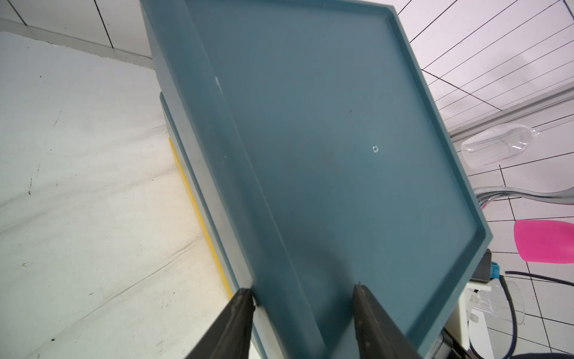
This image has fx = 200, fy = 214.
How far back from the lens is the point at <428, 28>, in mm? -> About 306 mm
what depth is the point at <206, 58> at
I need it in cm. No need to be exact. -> About 8 cm
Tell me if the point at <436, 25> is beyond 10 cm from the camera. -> Yes
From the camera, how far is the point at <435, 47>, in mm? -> About 342 mm
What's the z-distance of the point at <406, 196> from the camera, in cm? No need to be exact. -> About 13 cm
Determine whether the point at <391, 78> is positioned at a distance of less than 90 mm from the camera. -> No
